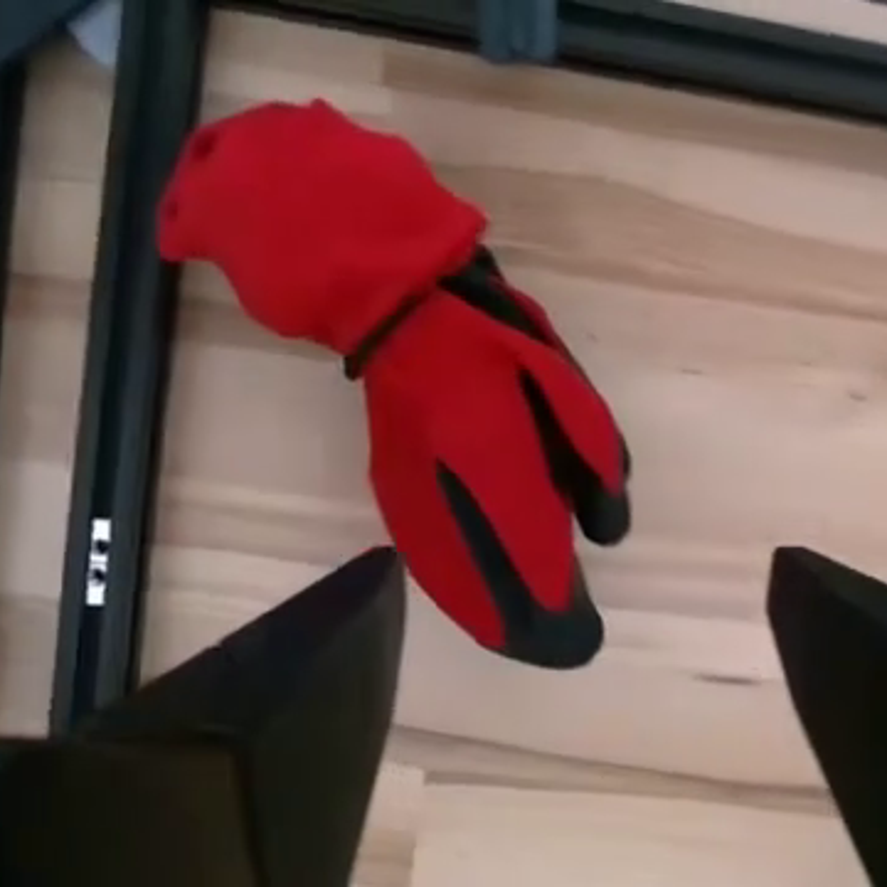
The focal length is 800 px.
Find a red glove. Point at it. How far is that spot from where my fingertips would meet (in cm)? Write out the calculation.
Where the fingertips would meet: pixel (595, 590), depth ≈ 11.0 cm
Red glove: pixel (309, 205), depth ≈ 20.6 cm
Ahead = object depth - fingertip depth = 20.6 - 11.0 = 9.6 cm
Right of the fingertips ≈ -6.5 cm
Down from the fingertips ≈ -8.2 cm
Distance = √(ahead² + right² + down²) = √(9.6² + (-6.5)² + (-8.2)²) = 14.2 cm
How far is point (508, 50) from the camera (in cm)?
23.9
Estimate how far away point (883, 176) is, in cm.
27.6
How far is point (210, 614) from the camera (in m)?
0.269
